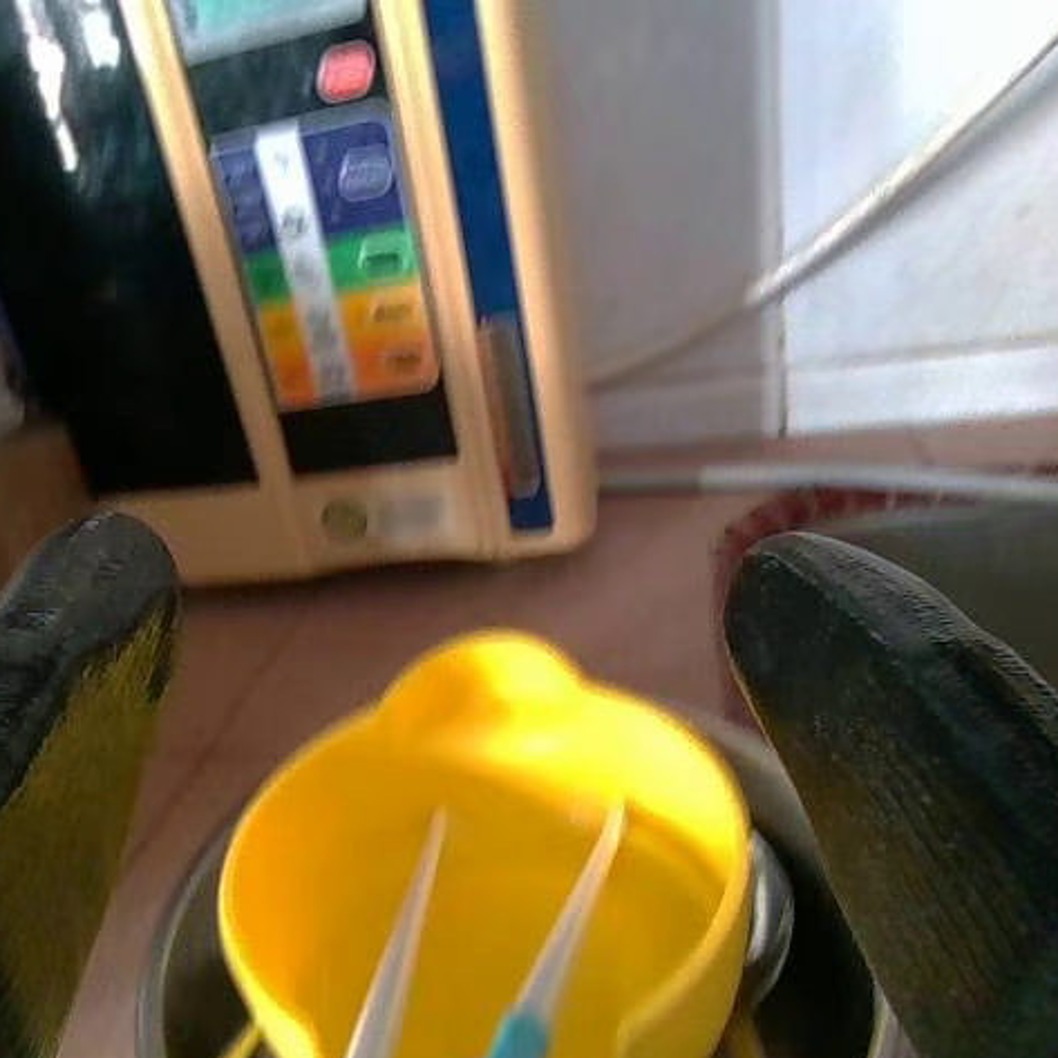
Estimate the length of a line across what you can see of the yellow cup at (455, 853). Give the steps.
True size ≈ 10.4 cm
Endpoints: (229, 853), (745, 853)
Size in the image = 745 − 229 = 516 px
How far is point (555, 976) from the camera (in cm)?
15.6
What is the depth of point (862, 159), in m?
0.423
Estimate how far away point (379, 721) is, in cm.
23.3
